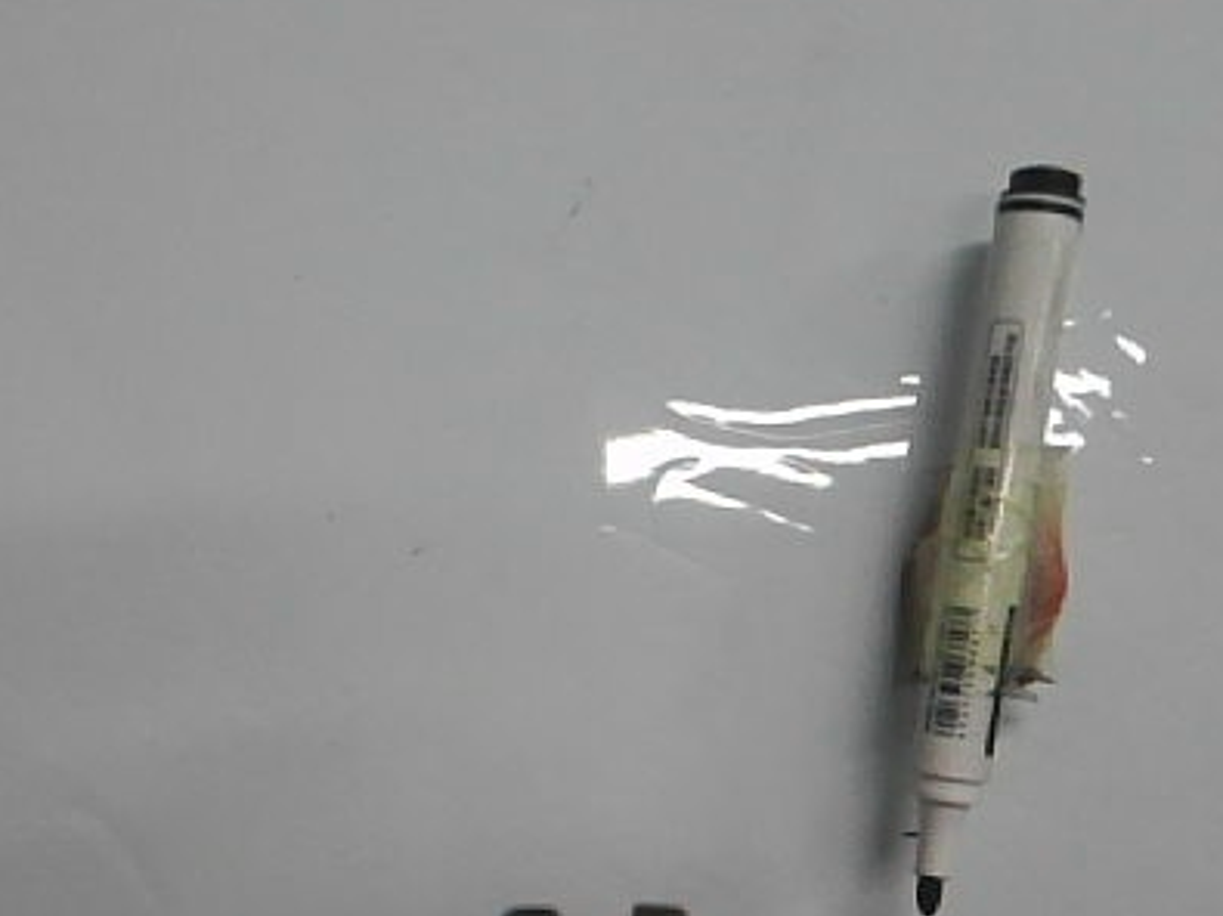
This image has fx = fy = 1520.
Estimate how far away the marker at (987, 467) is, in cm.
27.7
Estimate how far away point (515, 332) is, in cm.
29.4
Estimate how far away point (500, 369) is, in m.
0.295
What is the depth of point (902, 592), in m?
0.301
